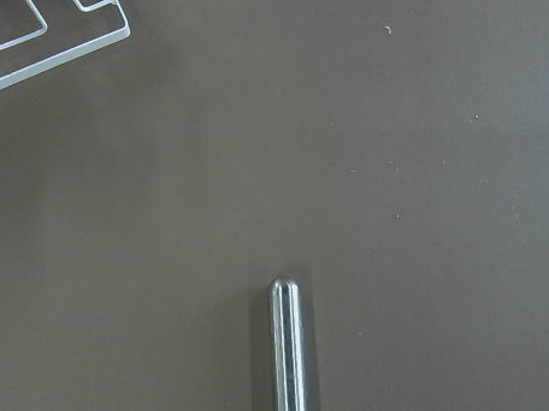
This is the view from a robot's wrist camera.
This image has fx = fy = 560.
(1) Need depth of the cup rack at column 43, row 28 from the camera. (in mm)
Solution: Approx. 426 millimeters.
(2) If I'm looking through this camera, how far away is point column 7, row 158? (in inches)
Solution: Approx. 16.3 inches.
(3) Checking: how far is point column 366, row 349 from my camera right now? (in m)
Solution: Approx. 0.424 meters.
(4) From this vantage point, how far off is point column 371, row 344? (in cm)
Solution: Approx. 42.5 centimeters.
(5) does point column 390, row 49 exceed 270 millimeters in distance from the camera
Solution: Yes.
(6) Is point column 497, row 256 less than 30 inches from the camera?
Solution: Yes.
